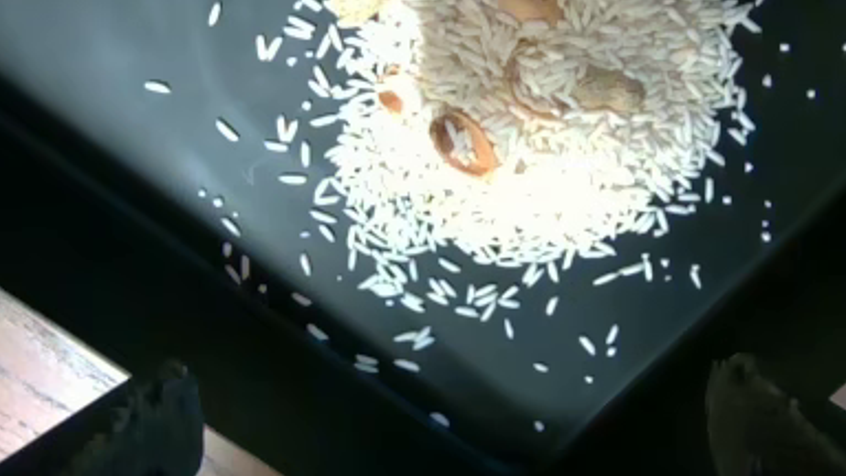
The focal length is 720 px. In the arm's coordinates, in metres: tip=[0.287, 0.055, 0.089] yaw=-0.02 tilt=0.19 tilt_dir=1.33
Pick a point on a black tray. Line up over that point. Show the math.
Black tray: pixel (100, 258)
Where the gripper would land: (432, 176)
Gap right in the image ≈ -0.083 m
Gap up in the image ≈ -0.017 m
Image right, in the arm's axes = (cos(yaw), sin(yaw)) = (cos(-0.02), sin(-0.02)) = (1.000, -0.020)
Image up, in the arm's axes = (-sin(yaw), cos(yaw)) = (0.020, 1.000)
Move = gap right × image right + gap up × image up = -0.083 × (1.000, -0.020) + (-0.017) × (0.020, 1.000) = (-0.083, -0.015) m
New position = tip + move = (0.287, 0.055) + (-0.083, -0.015) = (0.204, 0.040) m
Distance to move = √((-0.083)² + (-0.015)²) = 0.084 m
Already lined up (within 0.02 m)? 0.084 ≥ 0.02, so no
